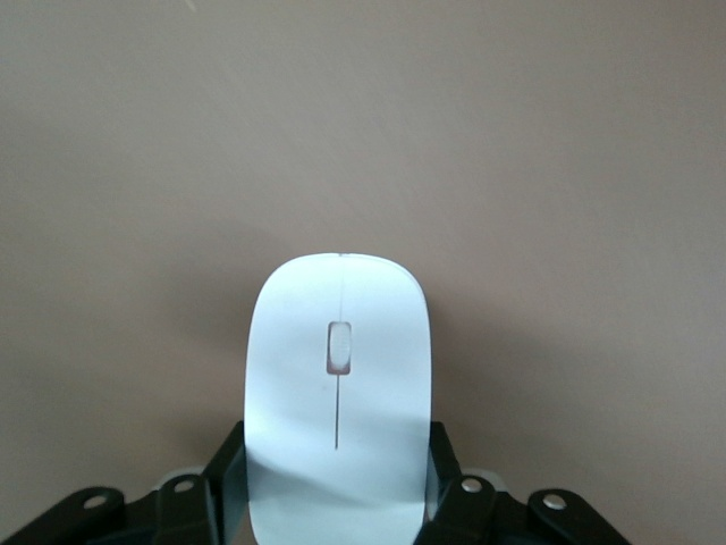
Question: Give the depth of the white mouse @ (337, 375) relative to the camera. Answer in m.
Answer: 0.135 metres

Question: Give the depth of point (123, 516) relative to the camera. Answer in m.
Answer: 0.107 metres

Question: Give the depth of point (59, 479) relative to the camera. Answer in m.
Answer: 0.210 metres

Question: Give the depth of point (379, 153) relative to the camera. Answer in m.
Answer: 0.193 metres

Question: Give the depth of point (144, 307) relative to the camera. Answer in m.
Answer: 0.201 metres

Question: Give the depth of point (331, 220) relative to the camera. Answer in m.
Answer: 0.196 metres

